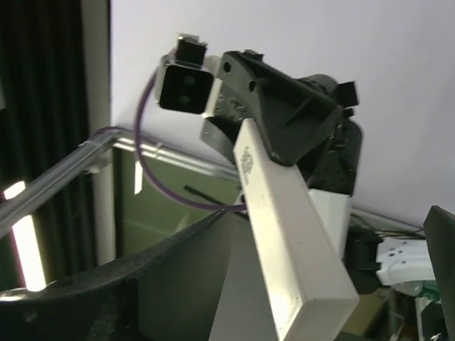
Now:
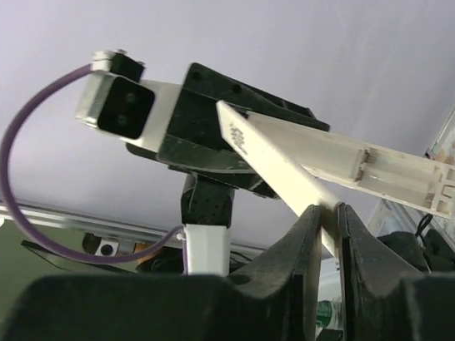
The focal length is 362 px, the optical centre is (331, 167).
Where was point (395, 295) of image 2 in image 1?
on the gripper
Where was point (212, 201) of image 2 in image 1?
[340, 178]
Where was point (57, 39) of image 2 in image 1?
[213, 9]
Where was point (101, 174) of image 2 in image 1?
hidden
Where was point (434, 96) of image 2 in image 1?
out of view
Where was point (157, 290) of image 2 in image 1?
on the gripper
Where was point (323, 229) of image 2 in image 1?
moved
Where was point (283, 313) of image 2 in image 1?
on the gripper
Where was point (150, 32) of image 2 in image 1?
out of view
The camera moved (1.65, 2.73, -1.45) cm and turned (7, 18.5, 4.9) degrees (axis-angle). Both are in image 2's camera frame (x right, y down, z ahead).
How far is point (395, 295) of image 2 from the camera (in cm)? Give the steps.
Same point in image 1: it moves with the camera, so can't triangulate
Depth ≈ 4.1 cm
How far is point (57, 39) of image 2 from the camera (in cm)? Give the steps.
Same point in image 1: (213, 9)
Lens distortion: small
With the camera's turn undone = (213, 9) rotated by (-7, -18.5, -4.9) degrees = (59, 53)
Shift in y = 53 - 39 = 14 px
Pixels from centre = 53 - 167 = -114 px
Depth = (focal length · move down - pixels from centre · move ahead) / shift = (362 · 2.73 - (-114) · (-1.45)) / 14 = (988.26 - 165.3) / 14 = 822.96 / 14 = 58.8 cm
